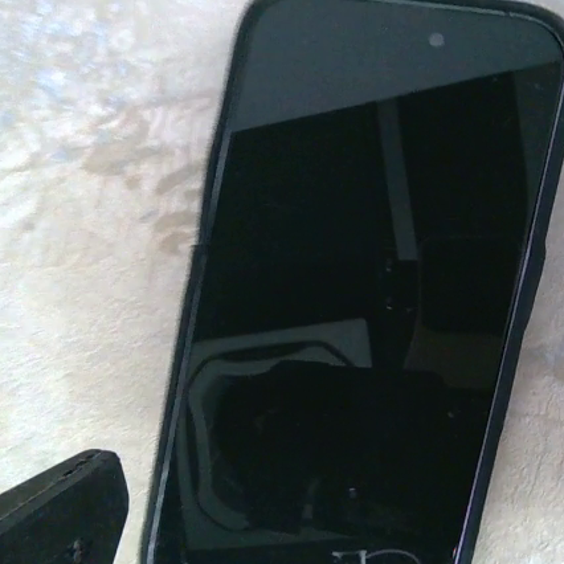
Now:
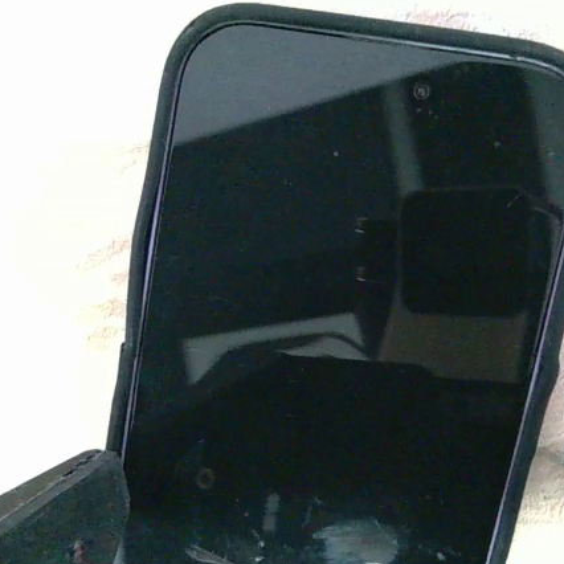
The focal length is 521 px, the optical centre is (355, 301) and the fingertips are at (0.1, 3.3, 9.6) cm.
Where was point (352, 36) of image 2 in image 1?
[384, 1]
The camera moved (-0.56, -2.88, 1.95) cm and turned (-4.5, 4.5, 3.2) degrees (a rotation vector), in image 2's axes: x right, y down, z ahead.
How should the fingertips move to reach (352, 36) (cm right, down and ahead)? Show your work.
In image 1: (384, 1)
Lens distortion: small
With the camera's turn undone = (384, 1) rotated by (4.5, -4.5, -3.2) degrees = (325, -56)
Parallax in y = -56 − 36 = -92 px
Pixels from centre = -56 − 301 = -357 px
Depth = (focal length × move down − pixels from centre × move ahead) ÷ parallax = (521 × (-2.88) − (-357) × 1.95) ÷ (-92) = (-1500.48 − (-696.15)) ÷ (-92) = -804.33 ÷ (-92) = 8.7 cm
Right of the camera = (x − centre x) × depth ÷ focal length = (352 − 355) × 8.7 ÷ 521 = -0.1 cm
Down from the camera = (y − centre y) × depth ÷ focal length = (36 − 301) × 8.7 ÷ 521 = -4.4 cm
Offset = (right, down, depth) − fingertips = (-0.1, -4.4, 8.7) − (0.1, 3.3, 9.6) = (-0.2, -7.7, -0.9) cm
Is that point where the fingertips would close? no
